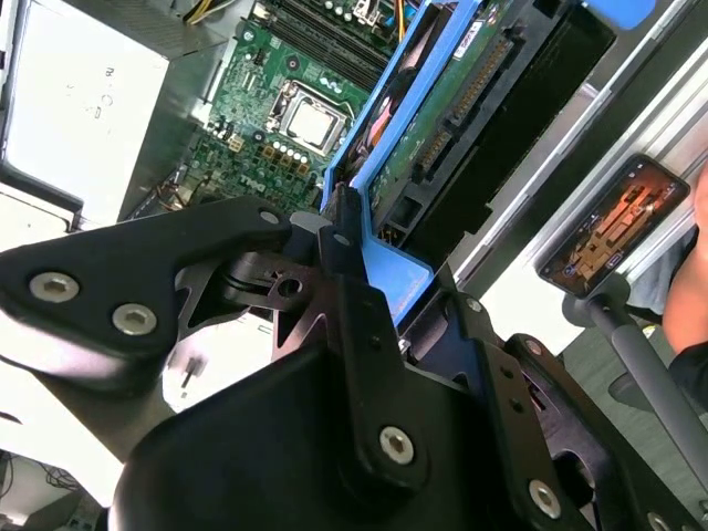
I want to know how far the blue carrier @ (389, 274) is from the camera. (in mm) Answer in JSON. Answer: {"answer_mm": 134}
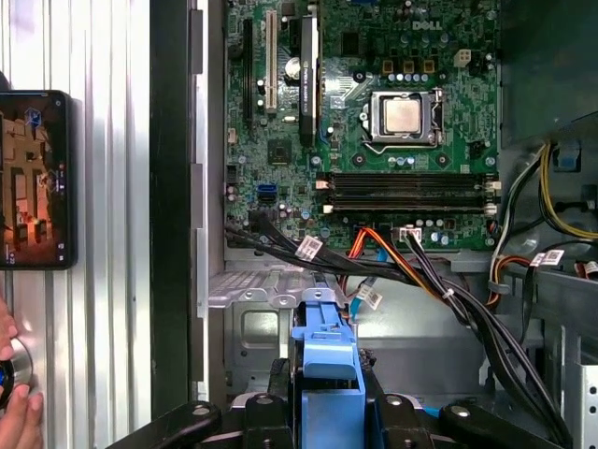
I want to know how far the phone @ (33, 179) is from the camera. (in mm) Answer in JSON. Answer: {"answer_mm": 339}
